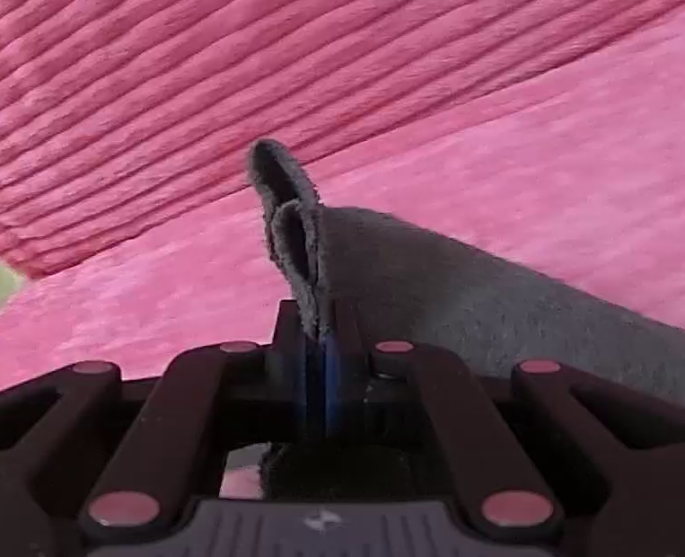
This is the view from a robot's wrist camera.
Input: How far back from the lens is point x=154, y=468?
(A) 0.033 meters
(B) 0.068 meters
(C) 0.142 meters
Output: (B) 0.068 meters
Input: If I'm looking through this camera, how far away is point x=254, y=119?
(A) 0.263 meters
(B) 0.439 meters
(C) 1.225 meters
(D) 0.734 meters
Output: (B) 0.439 meters
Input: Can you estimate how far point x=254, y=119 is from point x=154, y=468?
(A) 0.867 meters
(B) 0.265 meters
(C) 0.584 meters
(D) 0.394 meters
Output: (D) 0.394 meters
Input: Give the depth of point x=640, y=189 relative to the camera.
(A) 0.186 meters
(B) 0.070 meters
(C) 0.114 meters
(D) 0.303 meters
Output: (D) 0.303 meters
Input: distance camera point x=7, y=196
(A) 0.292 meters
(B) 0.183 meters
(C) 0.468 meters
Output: (C) 0.468 meters
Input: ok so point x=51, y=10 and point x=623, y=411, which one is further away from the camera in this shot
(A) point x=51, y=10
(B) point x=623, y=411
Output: (A) point x=51, y=10
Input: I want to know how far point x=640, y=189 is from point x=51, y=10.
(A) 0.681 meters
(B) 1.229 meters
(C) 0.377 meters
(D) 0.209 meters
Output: (C) 0.377 meters
